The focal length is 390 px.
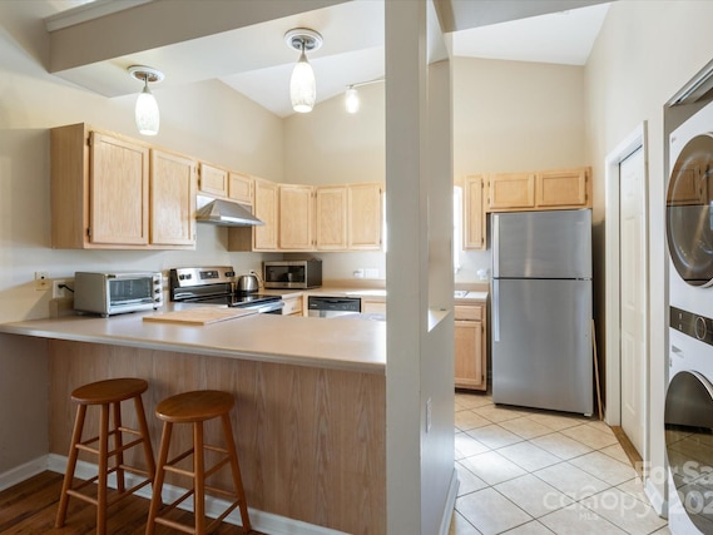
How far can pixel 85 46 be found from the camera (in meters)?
2.36

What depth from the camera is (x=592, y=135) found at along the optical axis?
3.59m

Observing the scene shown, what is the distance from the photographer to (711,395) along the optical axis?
4.58 ft

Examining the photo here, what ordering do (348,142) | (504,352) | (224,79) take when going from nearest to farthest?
(504,352), (224,79), (348,142)

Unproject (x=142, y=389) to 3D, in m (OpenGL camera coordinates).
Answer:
(-1.12, -0.64, -2.05)

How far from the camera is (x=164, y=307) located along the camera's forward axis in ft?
10.1

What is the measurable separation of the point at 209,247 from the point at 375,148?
2264 mm

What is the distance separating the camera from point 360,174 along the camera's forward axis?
190 inches

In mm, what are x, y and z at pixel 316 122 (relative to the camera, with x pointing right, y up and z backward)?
(-517, 1886, -5041)

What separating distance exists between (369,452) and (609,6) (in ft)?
11.8

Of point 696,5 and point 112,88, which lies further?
point 112,88

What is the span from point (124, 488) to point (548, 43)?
480 cm

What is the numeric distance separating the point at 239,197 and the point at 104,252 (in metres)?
1.38

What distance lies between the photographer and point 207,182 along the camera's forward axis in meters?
3.44

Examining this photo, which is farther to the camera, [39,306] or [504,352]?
[504,352]

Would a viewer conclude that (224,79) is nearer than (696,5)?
No

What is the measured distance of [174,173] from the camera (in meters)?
3.07

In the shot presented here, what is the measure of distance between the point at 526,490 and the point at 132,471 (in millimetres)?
2197

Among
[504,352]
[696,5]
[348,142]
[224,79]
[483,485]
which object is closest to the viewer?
[696,5]

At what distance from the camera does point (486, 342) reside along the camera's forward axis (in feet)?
13.2

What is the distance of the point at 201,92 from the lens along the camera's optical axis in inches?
150

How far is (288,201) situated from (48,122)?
2.40m

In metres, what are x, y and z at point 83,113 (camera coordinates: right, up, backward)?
(-1.87, 1.06, -2.69)
